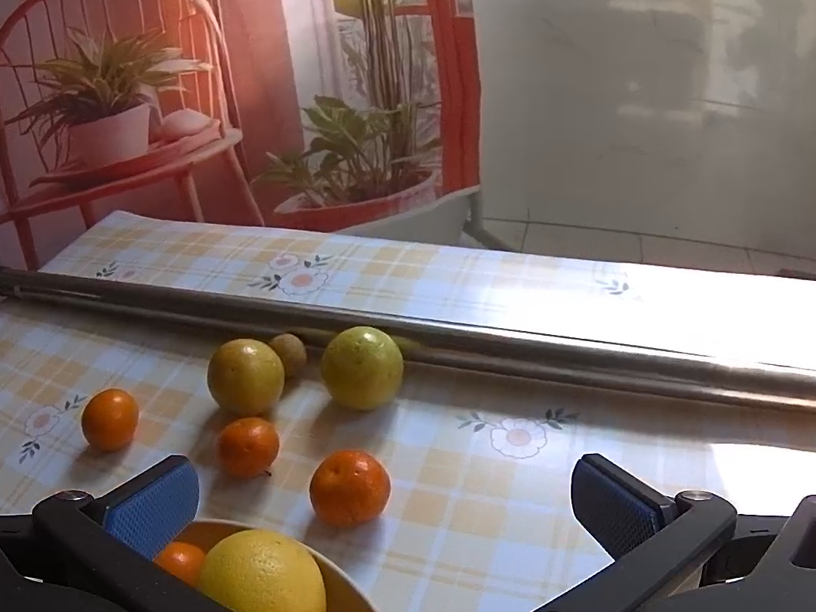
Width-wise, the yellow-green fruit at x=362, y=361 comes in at 0.05 meters.
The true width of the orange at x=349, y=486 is 0.04 meters.
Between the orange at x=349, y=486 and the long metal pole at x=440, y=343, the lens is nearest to the orange.
